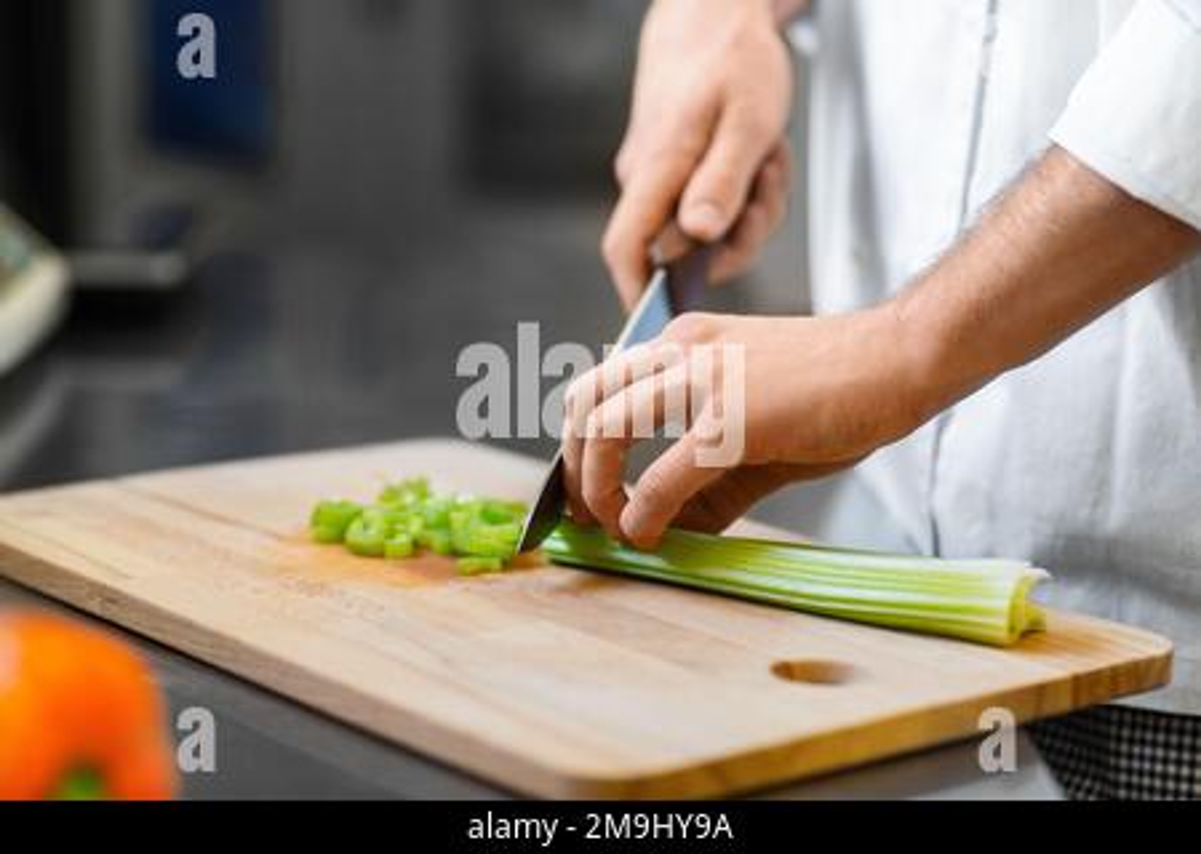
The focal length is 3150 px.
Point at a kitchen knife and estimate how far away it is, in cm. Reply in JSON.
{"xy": [636, 329], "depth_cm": 166.0}
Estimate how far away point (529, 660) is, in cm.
140.1
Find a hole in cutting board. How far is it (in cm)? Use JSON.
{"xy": [812, 673], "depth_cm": 142.3}
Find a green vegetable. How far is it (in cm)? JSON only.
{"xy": [828, 580], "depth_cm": 149.1}
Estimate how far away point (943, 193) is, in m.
1.657
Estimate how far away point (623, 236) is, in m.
1.754
